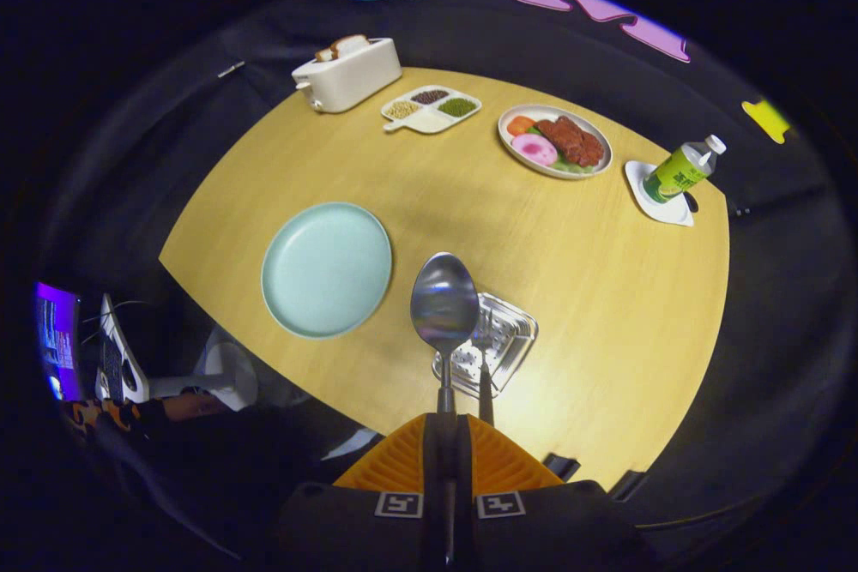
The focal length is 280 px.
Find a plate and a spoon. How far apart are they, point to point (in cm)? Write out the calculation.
Plate: pixel (327, 255), depth ≈ 37.4 cm
Spoon: pixel (445, 307), depth ≈ 16.8 cm
Difference in the image plane ≈ 19.6 cm
Depth difference = 37.4 - 16.8 = 20.6 cm
Total distance = √(difference in the image plane² + depth difference²) = √(19.6² + 20.6²) = 28.4 cm
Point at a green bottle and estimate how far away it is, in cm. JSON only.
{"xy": [667, 187], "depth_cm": 29.5}
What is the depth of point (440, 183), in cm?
38.5
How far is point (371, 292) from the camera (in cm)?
35.9
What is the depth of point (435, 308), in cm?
16.8
